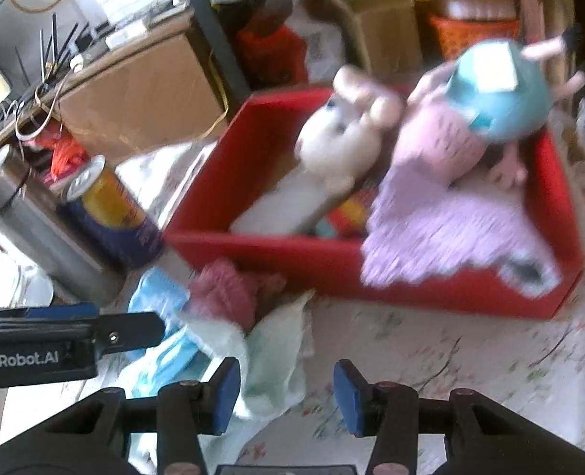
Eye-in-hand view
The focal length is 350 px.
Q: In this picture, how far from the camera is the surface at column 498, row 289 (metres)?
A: The surface at column 498, row 289 sits about 0.188 metres away.
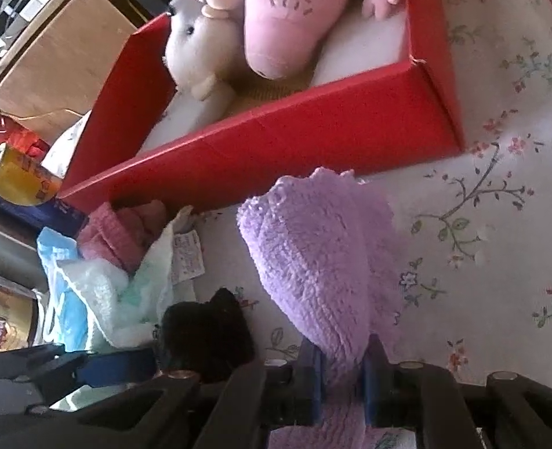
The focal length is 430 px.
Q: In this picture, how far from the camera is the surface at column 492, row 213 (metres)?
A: The surface at column 492, row 213 sits about 0.182 metres away.
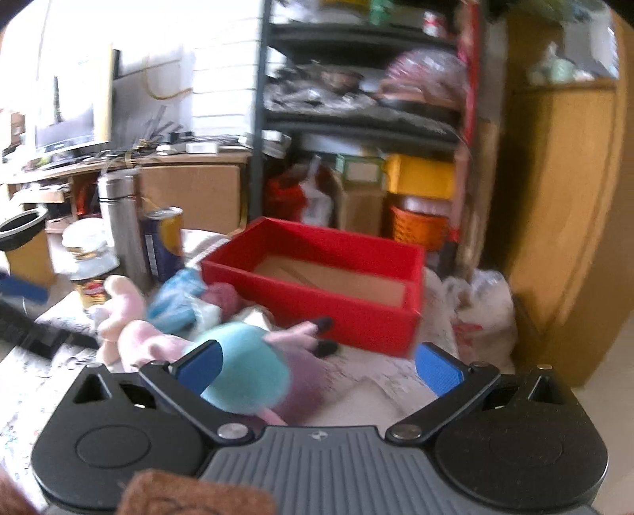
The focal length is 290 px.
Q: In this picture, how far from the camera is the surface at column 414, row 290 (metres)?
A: The surface at column 414, row 290 sits about 0.390 metres away.
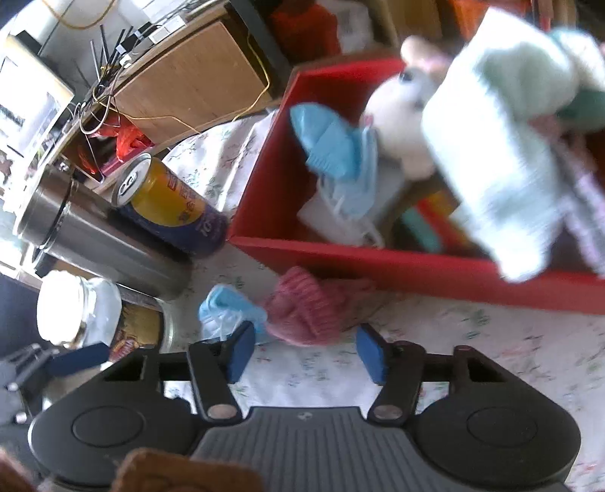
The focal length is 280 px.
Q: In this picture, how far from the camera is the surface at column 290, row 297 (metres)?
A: The surface at column 290, row 297 sits about 0.167 metres away.
